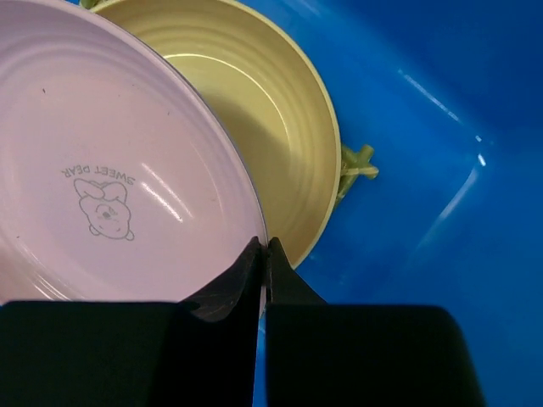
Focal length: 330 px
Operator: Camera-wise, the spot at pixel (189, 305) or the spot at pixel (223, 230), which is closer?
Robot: The spot at pixel (189, 305)
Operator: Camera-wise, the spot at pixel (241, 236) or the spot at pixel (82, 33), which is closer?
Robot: The spot at pixel (82, 33)
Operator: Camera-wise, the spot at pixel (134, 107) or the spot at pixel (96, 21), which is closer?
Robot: The spot at pixel (96, 21)
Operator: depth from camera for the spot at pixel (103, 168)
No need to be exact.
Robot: 15 centimetres
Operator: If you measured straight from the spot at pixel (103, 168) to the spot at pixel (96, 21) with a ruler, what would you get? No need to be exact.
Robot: 6 centimetres
